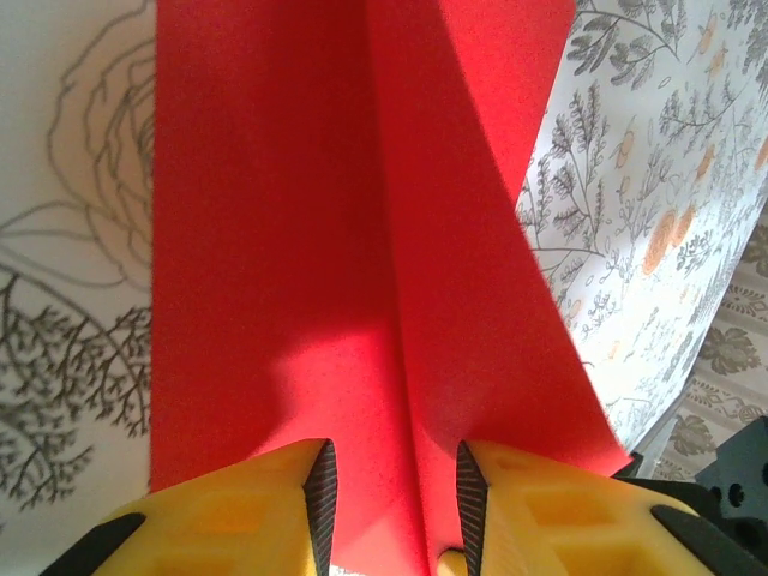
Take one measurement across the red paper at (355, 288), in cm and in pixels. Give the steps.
Physical span ≈ 6.8 cm
Opposite edges: (154, 288), (546, 288)
Span in the image = 546 - 154 = 392 px
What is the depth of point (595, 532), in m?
0.06
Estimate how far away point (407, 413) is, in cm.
12.6
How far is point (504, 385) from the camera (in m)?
0.10
